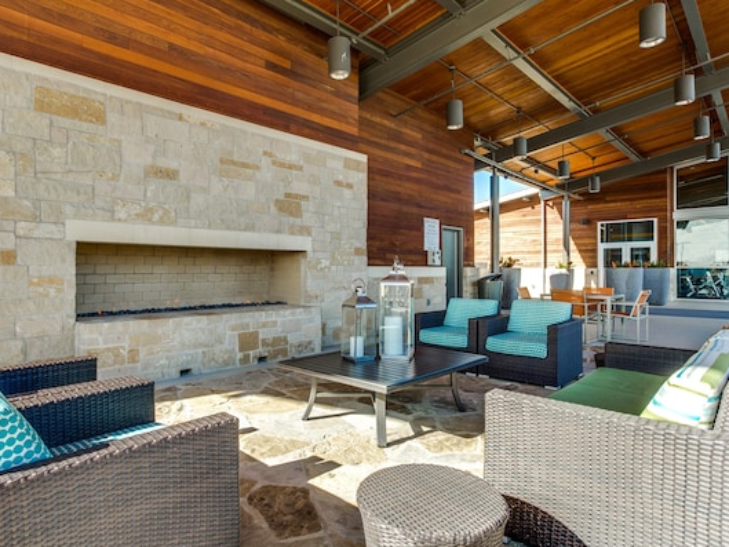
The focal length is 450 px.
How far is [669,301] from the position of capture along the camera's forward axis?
1277 cm

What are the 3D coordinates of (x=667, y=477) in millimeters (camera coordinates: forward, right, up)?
(1444, 948, -639)

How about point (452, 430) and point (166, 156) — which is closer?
point (452, 430)

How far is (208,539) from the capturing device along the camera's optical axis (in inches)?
57.9

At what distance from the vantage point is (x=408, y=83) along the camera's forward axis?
7551 millimetres

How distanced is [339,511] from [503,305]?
10.1 m

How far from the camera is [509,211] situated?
52.5ft

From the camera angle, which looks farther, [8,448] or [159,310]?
[159,310]

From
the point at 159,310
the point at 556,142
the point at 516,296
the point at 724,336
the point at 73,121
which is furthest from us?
the point at 516,296

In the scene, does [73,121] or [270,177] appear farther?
[270,177]

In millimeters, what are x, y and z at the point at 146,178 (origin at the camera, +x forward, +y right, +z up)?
(4188, -2058, 898)

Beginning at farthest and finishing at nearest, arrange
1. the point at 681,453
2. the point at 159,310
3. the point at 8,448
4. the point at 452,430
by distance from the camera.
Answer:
the point at 159,310 > the point at 452,430 > the point at 681,453 > the point at 8,448

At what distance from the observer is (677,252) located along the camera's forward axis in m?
13.3

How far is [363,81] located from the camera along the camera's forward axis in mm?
6686

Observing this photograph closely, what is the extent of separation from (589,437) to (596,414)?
0.08 m

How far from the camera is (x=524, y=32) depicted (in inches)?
243

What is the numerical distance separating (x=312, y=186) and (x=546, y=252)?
1164cm

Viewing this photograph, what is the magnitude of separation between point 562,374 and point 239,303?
3694mm

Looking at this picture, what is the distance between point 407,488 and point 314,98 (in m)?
5.25

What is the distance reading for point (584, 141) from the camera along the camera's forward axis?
11008 millimetres

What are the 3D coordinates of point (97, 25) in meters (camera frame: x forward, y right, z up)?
(3.91, -2.36, 2.19)

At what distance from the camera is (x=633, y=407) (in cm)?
223

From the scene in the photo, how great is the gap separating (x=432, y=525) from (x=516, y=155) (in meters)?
8.54
